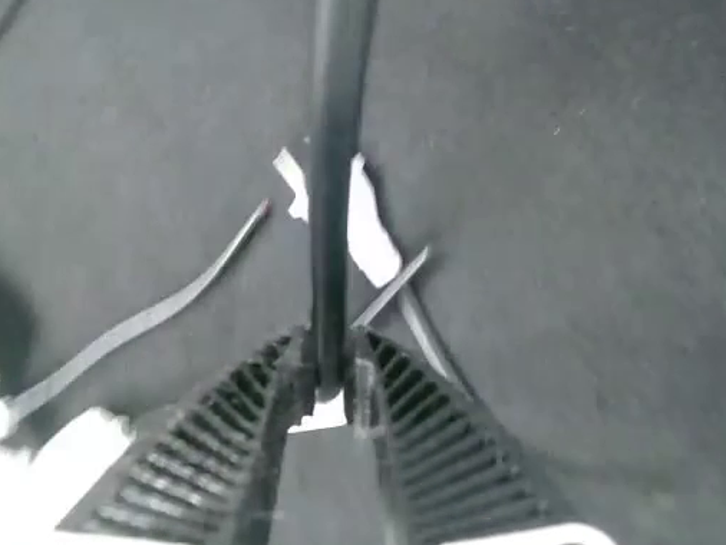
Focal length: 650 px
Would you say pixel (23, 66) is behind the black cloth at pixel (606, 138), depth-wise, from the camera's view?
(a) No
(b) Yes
(b)
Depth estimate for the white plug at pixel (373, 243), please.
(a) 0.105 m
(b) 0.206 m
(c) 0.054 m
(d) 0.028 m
(b)
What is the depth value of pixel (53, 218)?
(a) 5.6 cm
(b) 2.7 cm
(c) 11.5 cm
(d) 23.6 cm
(d)
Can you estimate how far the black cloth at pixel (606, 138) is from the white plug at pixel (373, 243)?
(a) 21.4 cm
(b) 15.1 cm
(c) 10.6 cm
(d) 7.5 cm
(d)
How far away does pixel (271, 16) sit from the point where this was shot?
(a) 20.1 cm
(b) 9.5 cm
(a)
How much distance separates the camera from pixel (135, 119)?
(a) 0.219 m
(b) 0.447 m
(a)
